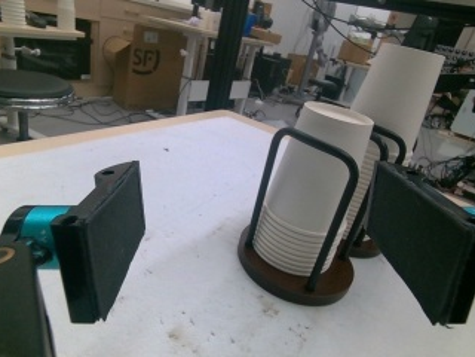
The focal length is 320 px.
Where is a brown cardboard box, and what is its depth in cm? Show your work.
Position in the image: (149, 60)
Endpoints: (138, 110), (146, 27)
Apparent size = √((146 − 138)² + (110 − 27)²) = 83 px
True size ≈ 63.1 cm
Distance from the camera = focal length × true size ÷ apparent size = 320 × 63.1 ÷ 83 = 243.3 cm
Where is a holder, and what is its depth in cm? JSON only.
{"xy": [318, 290], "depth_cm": 26.0}
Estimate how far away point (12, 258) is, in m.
0.06
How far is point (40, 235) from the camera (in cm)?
7.5
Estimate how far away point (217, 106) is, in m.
1.53
